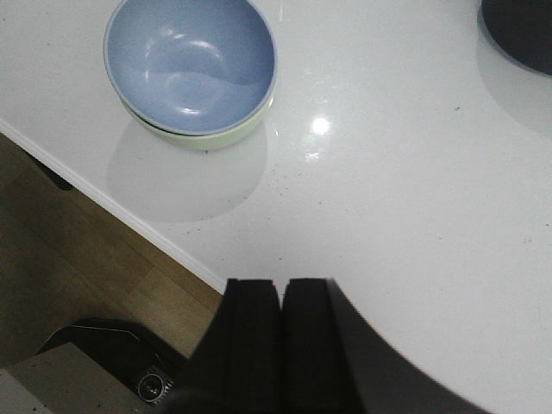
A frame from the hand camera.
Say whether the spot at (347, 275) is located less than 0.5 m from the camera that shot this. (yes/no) Yes
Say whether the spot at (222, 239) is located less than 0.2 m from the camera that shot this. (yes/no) No
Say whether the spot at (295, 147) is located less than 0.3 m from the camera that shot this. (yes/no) No
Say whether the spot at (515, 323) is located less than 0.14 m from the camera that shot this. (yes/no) No
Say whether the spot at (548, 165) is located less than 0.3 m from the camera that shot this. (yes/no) No
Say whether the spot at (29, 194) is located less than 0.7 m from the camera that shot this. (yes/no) No
